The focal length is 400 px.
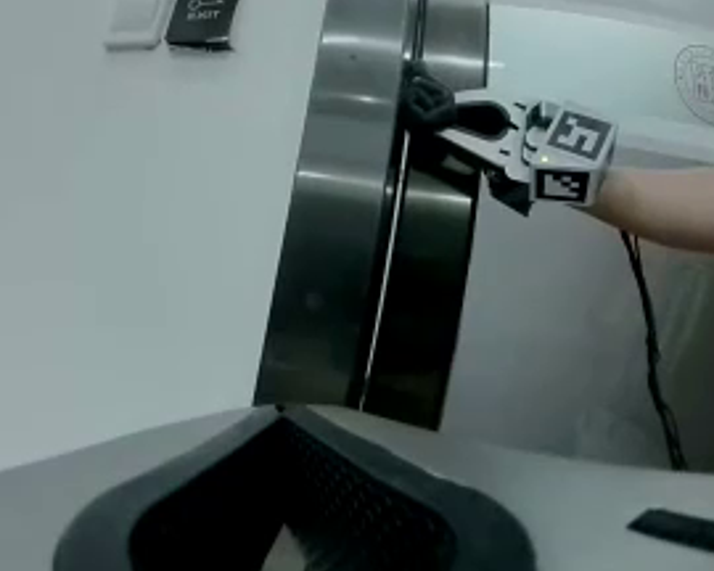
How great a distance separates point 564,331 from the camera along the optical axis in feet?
1.62

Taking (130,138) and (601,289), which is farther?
(601,289)

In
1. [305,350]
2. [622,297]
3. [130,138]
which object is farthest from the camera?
[622,297]

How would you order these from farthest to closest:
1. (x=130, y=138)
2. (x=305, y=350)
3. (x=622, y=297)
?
(x=622, y=297) > (x=130, y=138) > (x=305, y=350)

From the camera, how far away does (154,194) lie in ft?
1.20

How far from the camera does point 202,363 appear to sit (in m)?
0.36

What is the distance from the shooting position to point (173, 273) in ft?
1.20

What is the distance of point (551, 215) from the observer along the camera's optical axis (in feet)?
1.60

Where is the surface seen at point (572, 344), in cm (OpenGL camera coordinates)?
(26.8, -8.1, -49.4)

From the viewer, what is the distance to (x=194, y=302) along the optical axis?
363mm

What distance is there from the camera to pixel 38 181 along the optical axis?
391mm

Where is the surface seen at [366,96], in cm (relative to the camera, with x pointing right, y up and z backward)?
(1.1, 15.1, -29.9)

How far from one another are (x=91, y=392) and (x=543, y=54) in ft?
2.33

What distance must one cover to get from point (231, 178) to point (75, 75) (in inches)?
11.27

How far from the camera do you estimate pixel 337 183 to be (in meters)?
0.31

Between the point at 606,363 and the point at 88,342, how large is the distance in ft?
2.01

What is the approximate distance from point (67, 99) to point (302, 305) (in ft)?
1.33

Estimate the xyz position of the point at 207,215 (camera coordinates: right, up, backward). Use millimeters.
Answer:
(-142, 64, -357)

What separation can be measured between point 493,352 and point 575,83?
0.37 metres

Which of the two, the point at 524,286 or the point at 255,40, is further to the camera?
the point at 524,286

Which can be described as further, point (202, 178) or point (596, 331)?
point (596, 331)

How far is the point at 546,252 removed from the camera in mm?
492

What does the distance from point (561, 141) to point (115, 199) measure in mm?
466
